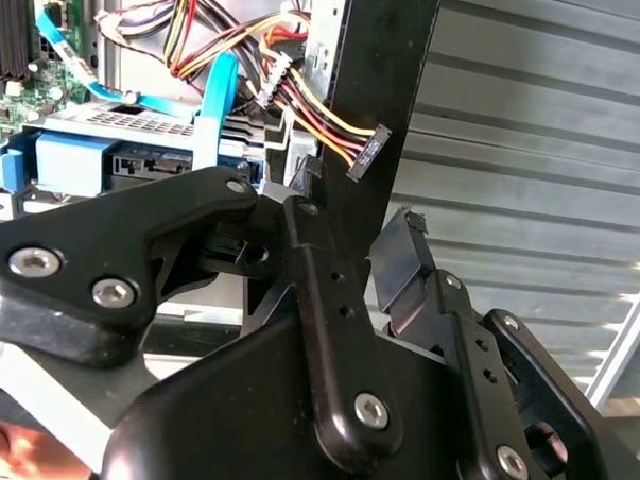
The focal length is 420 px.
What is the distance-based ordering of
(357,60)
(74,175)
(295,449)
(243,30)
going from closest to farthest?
(295,449), (357,60), (74,175), (243,30)

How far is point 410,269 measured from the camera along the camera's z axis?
132 mm

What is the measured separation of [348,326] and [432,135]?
12.36 inches

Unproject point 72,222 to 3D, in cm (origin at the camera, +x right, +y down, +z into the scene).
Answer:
(-4.4, -0.3, 7.4)

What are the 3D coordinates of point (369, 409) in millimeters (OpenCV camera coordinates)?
(8, 26, 65)

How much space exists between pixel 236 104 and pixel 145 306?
25.0 cm

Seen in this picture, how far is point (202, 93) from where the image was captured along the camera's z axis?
0.310 metres

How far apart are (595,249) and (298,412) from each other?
46.5cm

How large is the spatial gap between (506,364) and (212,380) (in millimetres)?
84

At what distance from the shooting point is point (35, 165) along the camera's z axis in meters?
0.185

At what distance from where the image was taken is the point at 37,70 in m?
0.286

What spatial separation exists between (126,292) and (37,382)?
0.017m

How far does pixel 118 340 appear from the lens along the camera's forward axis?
0.210ft

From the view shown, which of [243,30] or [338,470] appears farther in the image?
[243,30]

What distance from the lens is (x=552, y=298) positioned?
0.451m

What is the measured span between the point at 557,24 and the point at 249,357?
1.260 ft

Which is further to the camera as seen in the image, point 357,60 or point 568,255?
point 568,255

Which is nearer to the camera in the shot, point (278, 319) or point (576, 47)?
point (278, 319)

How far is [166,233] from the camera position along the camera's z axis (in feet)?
0.281

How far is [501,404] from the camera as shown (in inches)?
3.22

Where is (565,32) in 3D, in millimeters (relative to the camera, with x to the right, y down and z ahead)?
(199, -169, 336)

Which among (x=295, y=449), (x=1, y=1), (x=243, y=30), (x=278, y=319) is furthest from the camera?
(x=1, y=1)

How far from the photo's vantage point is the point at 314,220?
11.3 centimetres
